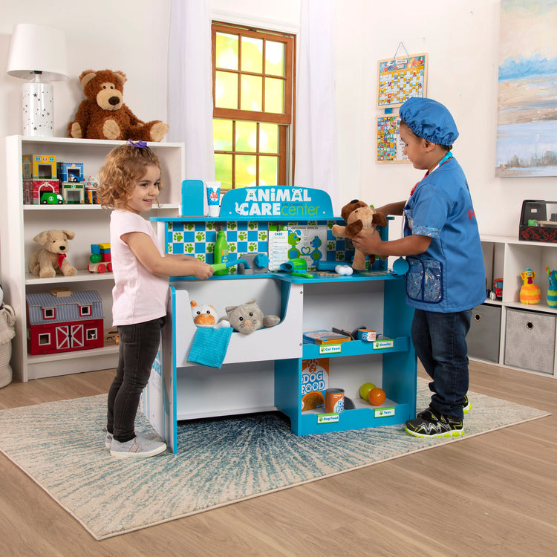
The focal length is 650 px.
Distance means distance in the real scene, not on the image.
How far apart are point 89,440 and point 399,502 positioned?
107cm

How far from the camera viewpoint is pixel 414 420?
7.56 ft

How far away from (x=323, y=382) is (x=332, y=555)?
1.00m

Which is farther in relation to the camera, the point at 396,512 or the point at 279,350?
the point at 279,350

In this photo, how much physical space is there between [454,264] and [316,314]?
57 centimetres

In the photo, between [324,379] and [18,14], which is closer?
[324,379]

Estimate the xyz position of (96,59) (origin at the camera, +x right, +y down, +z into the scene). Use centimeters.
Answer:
(-95, -115, 338)

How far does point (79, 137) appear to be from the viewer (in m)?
3.24

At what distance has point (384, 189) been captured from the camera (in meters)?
4.41

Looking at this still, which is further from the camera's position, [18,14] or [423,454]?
[18,14]

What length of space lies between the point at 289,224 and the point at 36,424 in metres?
1.18

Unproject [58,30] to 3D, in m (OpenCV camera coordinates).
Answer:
(-1.03, -1.16, 3.01)

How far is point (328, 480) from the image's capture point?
189 cm

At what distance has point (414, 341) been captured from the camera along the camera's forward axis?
92.2 inches

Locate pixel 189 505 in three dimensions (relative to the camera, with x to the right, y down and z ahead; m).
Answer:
(-0.24, 0.60, 1.71)

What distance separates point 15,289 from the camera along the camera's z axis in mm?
2998

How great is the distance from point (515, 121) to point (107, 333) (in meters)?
2.46

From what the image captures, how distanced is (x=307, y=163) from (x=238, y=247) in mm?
2024

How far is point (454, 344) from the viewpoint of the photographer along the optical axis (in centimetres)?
220

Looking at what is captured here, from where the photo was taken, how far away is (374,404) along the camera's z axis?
96.8 inches

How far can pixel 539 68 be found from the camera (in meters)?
3.38

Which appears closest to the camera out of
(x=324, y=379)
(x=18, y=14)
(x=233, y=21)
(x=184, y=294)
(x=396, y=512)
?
(x=396, y=512)

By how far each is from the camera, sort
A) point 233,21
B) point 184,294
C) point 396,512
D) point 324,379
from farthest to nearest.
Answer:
point 233,21 → point 324,379 → point 184,294 → point 396,512
